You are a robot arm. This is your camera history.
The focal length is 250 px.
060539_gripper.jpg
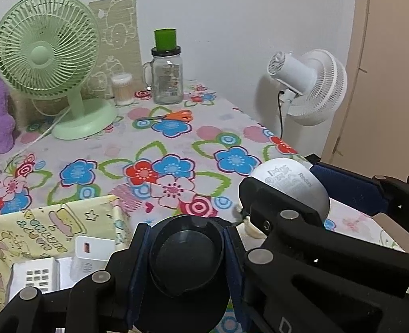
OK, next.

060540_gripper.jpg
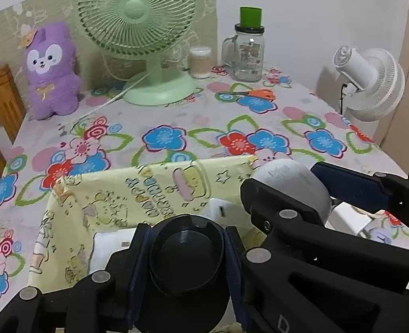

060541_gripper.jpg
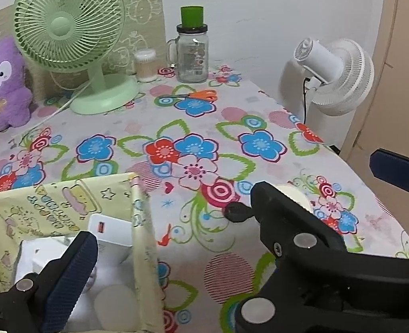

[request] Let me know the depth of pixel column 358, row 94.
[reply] 63.8 centimetres
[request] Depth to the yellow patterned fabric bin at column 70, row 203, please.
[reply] 22.6 centimetres
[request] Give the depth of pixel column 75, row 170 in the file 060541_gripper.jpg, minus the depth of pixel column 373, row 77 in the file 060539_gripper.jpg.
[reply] -58.1 centimetres
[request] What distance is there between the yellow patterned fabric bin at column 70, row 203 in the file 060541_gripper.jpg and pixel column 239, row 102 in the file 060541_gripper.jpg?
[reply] 40.1 centimetres
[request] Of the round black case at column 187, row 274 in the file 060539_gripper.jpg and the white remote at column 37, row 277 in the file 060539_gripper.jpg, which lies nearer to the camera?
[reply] The round black case
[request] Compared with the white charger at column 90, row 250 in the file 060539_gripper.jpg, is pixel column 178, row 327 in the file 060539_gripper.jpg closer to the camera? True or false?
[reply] True
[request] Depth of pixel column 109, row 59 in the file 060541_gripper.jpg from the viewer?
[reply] 58.0 centimetres
